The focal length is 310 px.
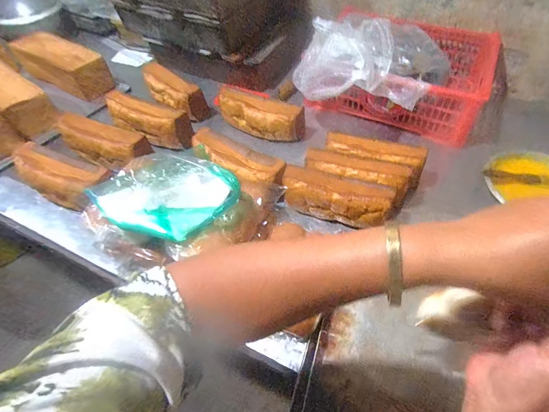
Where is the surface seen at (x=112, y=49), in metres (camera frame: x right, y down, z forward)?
(-0.550, -0.540, 1.149)

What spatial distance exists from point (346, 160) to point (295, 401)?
427 mm

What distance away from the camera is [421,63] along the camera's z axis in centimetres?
67.1

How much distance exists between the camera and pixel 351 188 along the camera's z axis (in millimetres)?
558

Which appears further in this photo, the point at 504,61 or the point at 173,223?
the point at 504,61

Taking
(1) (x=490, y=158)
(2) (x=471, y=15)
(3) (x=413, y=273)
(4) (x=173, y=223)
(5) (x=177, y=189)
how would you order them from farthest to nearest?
(2) (x=471, y=15) → (1) (x=490, y=158) → (5) (x=177, y=189) → (4) (x=173, y=223) → (3) (x=413, y=273)

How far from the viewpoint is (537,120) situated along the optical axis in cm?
69.2

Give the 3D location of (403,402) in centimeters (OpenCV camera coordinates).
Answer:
(17.9, 27.0, 41.1)

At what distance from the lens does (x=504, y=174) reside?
0.64 m

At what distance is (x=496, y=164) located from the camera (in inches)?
25.76

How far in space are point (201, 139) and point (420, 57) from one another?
525 millimetres

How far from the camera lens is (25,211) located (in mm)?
752

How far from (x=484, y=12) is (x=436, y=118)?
0.32 meters

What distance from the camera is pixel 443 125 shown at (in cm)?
71.7

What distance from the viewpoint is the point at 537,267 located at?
0.17m

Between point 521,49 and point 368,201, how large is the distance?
67.9cm

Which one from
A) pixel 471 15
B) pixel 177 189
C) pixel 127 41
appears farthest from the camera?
pixel 127 41

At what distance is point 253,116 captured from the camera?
753mm

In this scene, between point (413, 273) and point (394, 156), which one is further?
point (394, 156)

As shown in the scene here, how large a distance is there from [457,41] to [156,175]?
865 millimetres

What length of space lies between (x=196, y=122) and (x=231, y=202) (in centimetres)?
38.1

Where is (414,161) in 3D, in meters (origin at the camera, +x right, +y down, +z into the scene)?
(0.285, -0.091, 0.602)

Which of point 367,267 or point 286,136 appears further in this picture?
point 286,136
